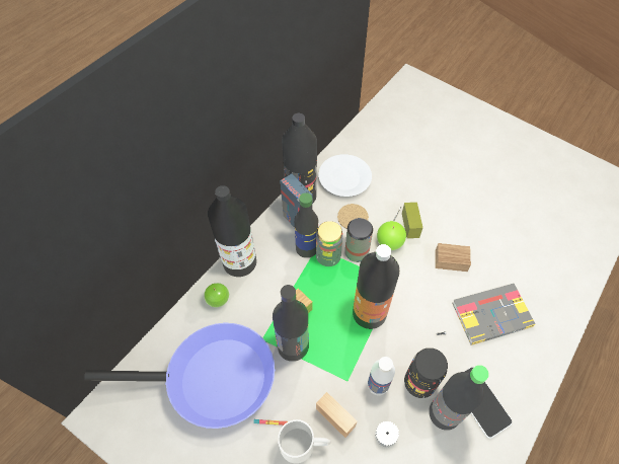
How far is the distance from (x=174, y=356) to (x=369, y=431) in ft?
1.549

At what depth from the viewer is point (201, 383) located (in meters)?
1.218

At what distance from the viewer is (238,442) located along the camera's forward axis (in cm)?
115.2

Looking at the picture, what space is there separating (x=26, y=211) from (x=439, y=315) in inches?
36.96

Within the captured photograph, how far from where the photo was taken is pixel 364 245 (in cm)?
131.4

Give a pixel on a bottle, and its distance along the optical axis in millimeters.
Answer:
(291, 325), 1077 millimeters

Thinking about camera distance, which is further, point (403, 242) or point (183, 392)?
point (403, 242)

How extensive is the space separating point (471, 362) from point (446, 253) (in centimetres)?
28.7

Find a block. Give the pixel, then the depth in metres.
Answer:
(411, 220), 1.396 metres

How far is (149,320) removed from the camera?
1635 mm

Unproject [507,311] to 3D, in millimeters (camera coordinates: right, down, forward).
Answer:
(503, 202, 1286)

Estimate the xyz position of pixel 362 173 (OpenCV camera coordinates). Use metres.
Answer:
(0.158, -0.173, 1.538)

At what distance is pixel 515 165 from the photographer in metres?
1.565

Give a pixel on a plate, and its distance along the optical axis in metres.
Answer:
[344,175], 1.540 metres

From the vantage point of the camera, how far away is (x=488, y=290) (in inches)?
51.93

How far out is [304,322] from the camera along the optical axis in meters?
1.093

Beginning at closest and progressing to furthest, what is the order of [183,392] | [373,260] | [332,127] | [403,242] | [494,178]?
[373,260] → [183,392] → [403,242] → [494,178] → [332,127]

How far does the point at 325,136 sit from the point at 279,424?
1176mm

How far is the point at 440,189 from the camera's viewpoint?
1.516 meters

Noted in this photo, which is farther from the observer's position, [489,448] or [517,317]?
[517,317]
